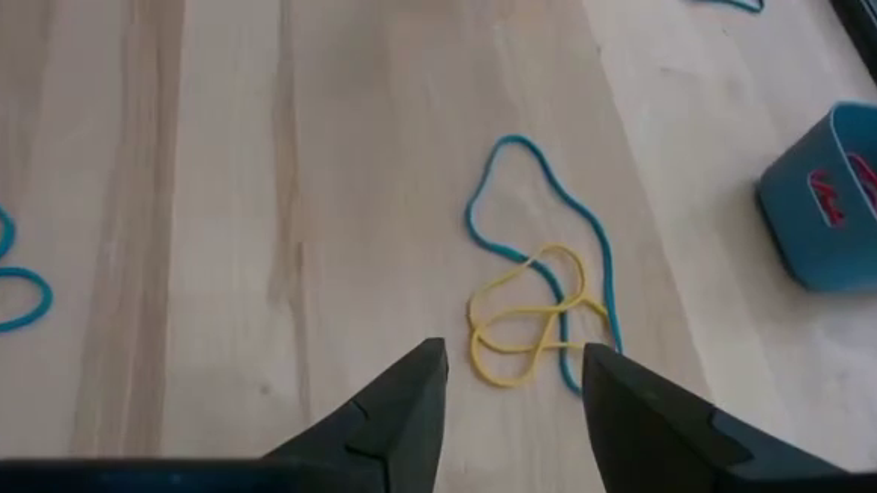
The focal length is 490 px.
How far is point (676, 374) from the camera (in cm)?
23.9
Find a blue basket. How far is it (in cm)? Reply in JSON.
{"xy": [844, 256], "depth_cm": 26.2}
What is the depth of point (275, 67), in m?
0.230
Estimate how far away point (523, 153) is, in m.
0.261
